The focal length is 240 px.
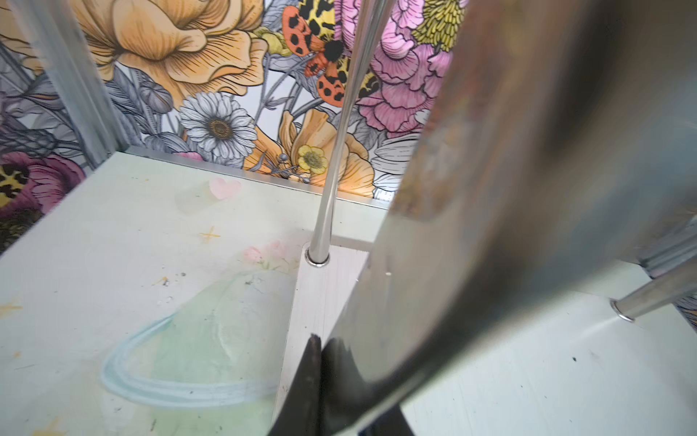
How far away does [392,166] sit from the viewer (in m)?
0.461

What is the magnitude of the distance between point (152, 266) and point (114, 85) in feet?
0.941

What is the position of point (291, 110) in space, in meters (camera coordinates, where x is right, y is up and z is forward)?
(-0.079, 0.151, 0.400)

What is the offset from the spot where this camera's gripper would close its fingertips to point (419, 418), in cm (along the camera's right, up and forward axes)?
(8.8, -16.1, 17.2)

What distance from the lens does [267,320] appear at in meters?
0.307

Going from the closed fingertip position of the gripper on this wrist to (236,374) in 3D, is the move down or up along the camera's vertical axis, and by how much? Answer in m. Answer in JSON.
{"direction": "down", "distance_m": 0.116}

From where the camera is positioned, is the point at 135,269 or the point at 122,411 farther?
the point at 135,269

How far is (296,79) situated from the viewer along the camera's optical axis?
0.365m

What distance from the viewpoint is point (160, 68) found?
367 millimetres

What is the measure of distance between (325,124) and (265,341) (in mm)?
312

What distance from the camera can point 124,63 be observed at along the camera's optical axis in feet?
1.196

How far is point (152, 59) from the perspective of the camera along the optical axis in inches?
14.11

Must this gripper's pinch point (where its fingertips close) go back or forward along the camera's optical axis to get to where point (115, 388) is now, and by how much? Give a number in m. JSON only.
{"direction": "forward", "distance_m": 0.143}

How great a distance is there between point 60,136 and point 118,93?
10.0 centimetres

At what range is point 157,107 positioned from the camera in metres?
0.409

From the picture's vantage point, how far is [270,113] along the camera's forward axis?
0.405 meters

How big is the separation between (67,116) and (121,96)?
76 mm

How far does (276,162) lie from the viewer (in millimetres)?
473

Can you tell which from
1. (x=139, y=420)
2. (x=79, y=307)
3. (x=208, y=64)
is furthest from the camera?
(x=208, y=64)

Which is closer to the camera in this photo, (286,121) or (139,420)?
(139,420)

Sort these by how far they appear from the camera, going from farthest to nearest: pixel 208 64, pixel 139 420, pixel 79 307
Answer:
1. pixel 208 64
2. pixel 79 307
3. pixel 139 420

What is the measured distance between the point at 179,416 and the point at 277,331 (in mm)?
112

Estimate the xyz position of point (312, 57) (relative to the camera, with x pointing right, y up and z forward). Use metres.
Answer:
(-0.038, 0.200, 0.344)

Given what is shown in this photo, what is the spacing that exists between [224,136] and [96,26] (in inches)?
7.83

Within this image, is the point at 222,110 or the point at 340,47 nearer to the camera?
the point at 340,47

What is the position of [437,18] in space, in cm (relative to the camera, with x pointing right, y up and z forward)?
(12.2, 22.4, 30.6)

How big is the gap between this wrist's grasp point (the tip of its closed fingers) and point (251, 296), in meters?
0.260
